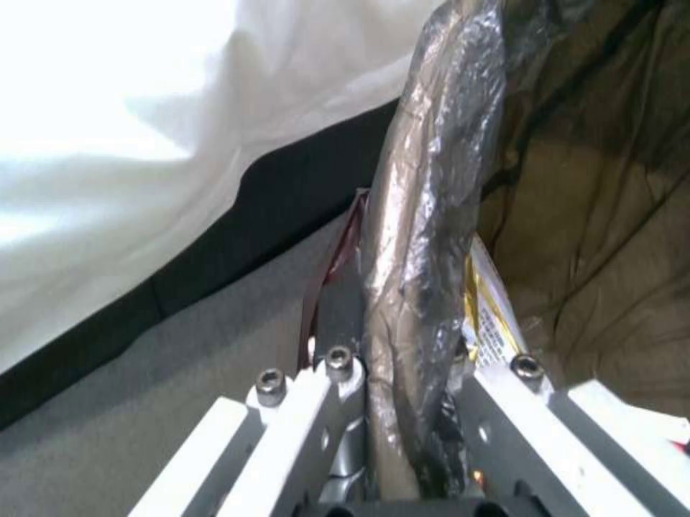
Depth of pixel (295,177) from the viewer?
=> 30.1 cm
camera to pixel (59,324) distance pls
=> 17.6 cm
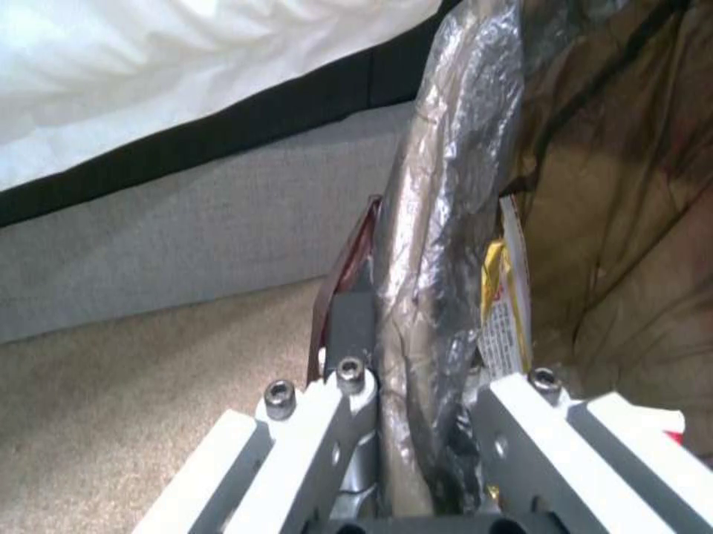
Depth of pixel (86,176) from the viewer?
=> 31.4 cm
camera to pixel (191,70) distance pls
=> 28.2 cm
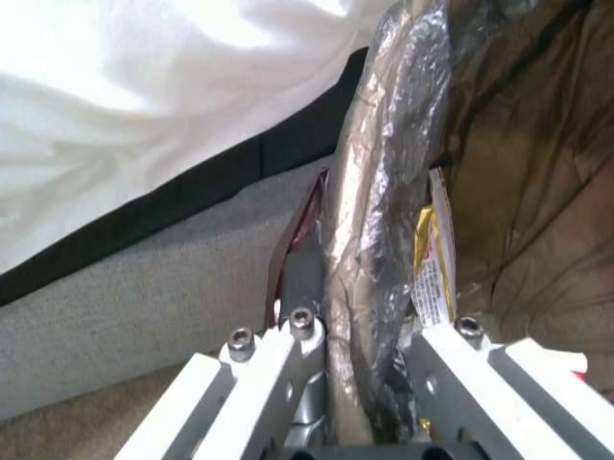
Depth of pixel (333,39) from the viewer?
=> 19.9 cm
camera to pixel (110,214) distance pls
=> 24.7 cm
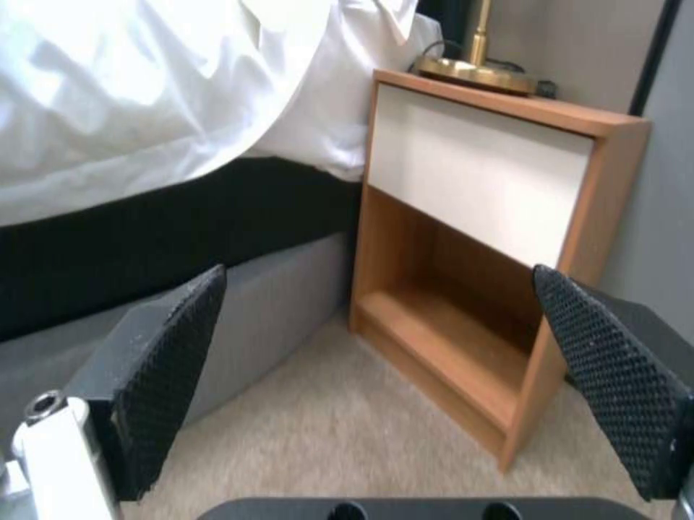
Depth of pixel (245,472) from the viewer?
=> 54.5 cm
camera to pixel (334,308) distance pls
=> 86.7 cm
